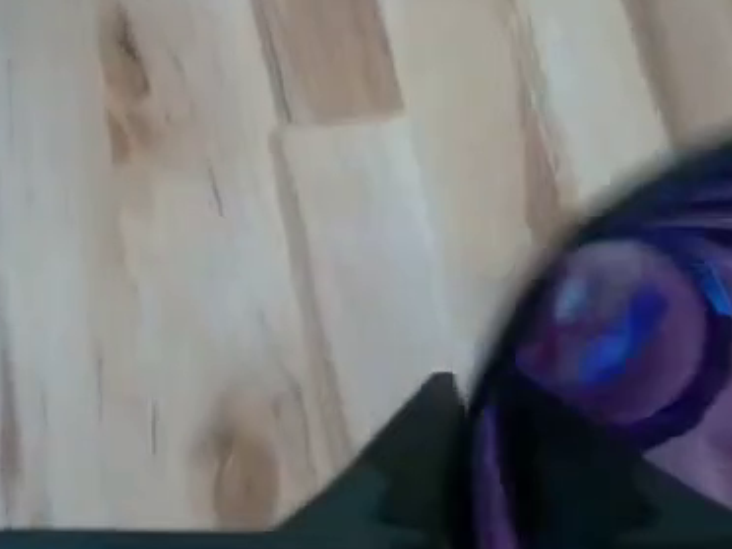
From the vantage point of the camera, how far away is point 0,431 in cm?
16.8

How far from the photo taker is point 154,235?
18.6cm

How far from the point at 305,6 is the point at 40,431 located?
14.9cm

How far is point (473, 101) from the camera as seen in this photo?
0.210 metres

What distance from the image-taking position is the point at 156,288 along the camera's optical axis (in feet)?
0.597

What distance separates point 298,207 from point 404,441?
0.126m

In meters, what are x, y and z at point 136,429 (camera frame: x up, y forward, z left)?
(-0.041, 0.171, 0.059)

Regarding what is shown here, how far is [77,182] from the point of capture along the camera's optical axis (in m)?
0.188

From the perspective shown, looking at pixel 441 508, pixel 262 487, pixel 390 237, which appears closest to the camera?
pixel 441 508

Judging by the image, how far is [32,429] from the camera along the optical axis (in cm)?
16.9

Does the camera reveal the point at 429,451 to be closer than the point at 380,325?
Yes

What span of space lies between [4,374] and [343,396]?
8.7 centimetres

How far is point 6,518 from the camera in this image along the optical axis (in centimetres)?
16.2

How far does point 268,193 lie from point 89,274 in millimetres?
54

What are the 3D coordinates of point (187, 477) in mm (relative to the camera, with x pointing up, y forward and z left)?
(-53, 169, 46)

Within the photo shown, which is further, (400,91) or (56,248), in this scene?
(400,91)

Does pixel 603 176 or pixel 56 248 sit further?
pixel 603 176

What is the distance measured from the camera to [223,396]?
176mm

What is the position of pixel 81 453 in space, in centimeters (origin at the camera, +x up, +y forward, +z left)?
(-4.6, 16.8, 7.2)

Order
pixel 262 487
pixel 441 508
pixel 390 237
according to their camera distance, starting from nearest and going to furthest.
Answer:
pixel 441 508, pixel 262 487, pixel 390 237

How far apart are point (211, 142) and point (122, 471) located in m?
0.096

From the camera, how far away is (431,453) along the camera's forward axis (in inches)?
2.87
